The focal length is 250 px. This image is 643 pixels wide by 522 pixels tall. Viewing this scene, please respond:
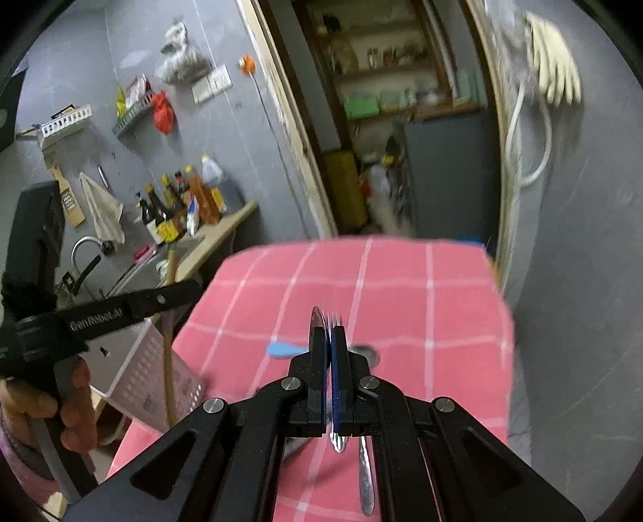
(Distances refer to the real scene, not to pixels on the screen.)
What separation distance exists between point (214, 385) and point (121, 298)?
0.849 feet

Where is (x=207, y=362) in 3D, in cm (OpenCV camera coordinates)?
(-17.9, 14.3, 33.5)

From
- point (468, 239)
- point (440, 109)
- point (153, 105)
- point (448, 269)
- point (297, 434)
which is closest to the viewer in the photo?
point (297, 434)

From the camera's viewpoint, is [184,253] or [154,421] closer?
[154,421]

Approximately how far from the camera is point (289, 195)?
87.1 centimetres

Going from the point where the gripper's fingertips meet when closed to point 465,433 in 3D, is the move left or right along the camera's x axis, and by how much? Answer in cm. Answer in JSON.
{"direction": "right", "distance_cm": 4.1}

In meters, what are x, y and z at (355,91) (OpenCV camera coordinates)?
(0.259, -1.450, 1.598)

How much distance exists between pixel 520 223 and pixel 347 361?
927mm

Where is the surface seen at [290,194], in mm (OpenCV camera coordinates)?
(-118, -279, 867)

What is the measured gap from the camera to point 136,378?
192mm

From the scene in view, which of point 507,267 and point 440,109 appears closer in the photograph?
point 507,267

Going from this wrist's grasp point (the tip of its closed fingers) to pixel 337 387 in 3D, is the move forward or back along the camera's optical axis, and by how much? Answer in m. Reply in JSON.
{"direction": "back", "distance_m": 0.051}

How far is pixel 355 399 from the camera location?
0.246 ft

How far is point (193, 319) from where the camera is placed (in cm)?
40.8

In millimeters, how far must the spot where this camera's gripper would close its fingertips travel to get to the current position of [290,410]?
62

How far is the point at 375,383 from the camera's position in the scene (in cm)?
7.7

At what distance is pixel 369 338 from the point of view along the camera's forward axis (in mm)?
299

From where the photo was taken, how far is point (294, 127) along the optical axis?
71.1cm

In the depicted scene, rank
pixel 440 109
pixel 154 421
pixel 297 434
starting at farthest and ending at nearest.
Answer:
pixel 440 109, pixel 154 421, pixel 297 434

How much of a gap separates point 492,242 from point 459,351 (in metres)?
1.164

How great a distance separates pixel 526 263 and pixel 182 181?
1.465 metres

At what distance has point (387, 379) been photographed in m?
0.248

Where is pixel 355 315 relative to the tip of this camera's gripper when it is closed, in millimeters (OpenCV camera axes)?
(43, 25, 203)

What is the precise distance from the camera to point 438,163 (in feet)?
3.163

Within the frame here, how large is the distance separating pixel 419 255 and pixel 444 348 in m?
0.176

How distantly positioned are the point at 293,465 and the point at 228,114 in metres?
0.955

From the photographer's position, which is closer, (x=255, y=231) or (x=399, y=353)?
(x=399, y=353)
